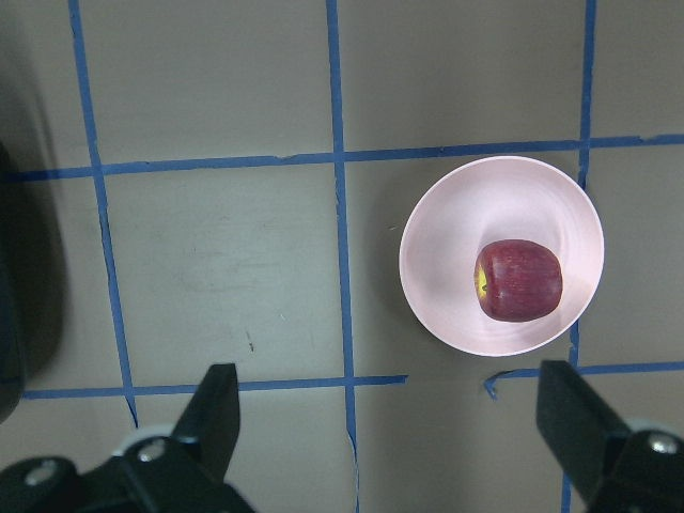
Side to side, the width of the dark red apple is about 0.075 metres.
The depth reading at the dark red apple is 0.433 metres.
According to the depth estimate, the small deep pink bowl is 0.491 metres from the camera.
